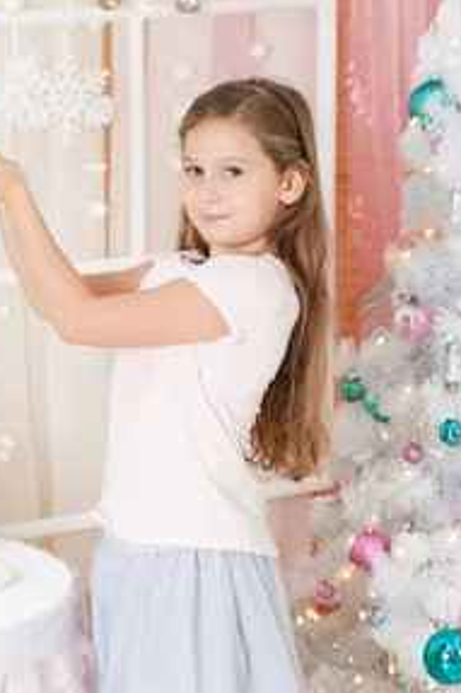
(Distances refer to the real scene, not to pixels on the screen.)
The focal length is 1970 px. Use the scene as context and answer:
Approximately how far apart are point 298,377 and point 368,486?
19.3 inches

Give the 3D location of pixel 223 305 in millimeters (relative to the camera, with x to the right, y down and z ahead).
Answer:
(-9, -53, 2541)

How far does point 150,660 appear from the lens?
2.54 m

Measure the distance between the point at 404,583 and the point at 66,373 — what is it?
707 millimetres

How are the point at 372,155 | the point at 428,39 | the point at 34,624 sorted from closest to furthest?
the point at 34,624 < the point at 428,39 < the point at 372,155

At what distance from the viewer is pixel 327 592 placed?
3.33 meters

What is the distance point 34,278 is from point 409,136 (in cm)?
90

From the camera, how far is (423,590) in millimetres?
3098

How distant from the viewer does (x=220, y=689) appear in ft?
8.32

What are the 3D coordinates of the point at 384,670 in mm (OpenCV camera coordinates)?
(260, 544, 3315)

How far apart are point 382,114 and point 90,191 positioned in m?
0.67

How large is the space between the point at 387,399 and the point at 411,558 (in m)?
0.27

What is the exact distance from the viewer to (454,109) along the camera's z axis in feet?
10.2

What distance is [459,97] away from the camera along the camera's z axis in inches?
122

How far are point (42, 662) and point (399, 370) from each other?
3.13ft

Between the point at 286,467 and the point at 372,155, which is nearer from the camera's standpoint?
the point at 286,467

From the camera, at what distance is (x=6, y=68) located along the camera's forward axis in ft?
10.5

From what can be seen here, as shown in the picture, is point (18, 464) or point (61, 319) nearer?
point (61, 319)

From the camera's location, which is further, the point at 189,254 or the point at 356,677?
the point at 356,677

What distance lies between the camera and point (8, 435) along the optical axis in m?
3.35

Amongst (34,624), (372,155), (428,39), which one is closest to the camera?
(34,624)

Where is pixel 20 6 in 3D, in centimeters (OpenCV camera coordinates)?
(-34, -55, 320)

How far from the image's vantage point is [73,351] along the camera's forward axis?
11.1ft
